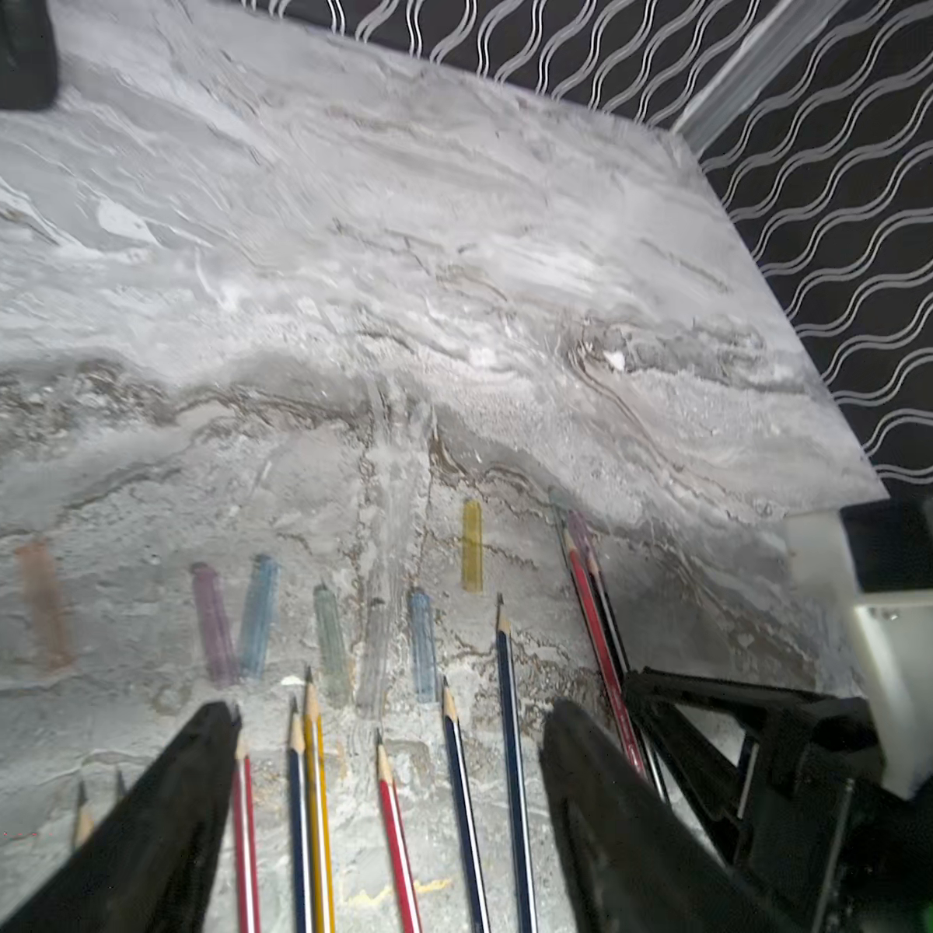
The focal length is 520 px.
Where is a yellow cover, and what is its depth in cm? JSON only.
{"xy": [473, 546], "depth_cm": 28.8}
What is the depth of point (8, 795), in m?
0.176
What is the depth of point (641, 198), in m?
0.534
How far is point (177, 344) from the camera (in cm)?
26.8
